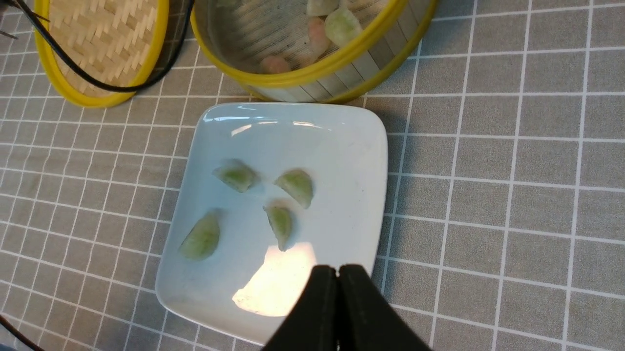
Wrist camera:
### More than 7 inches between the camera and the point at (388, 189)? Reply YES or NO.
YES

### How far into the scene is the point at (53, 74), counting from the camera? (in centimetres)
Approximately 65.1 centimetres.

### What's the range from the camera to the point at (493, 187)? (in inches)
Its depth is about 14.6 inches.

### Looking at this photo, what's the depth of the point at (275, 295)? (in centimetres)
43.6 centimetres or so.

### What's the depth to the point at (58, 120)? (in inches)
Roughly 27.1 inches.

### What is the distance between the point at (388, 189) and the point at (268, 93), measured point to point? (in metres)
Straight line: 0.158 metres.

